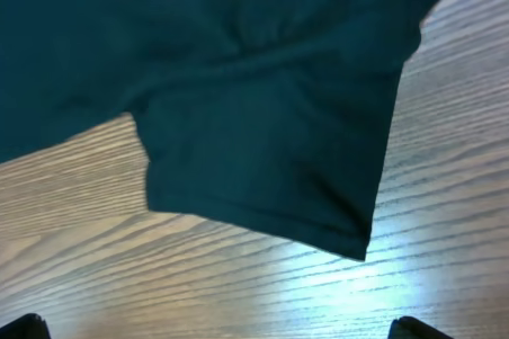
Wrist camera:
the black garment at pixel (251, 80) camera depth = 22 cm.
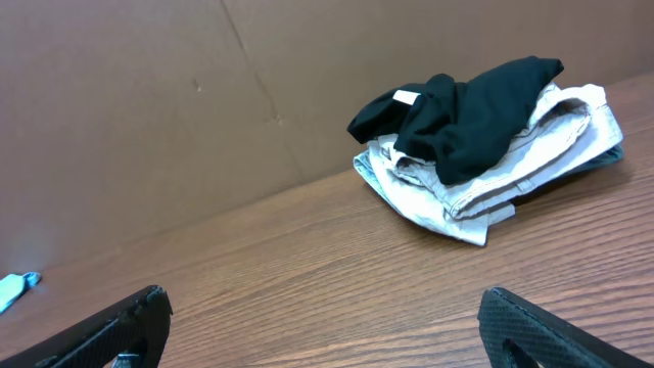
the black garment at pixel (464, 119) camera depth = 37 cm.
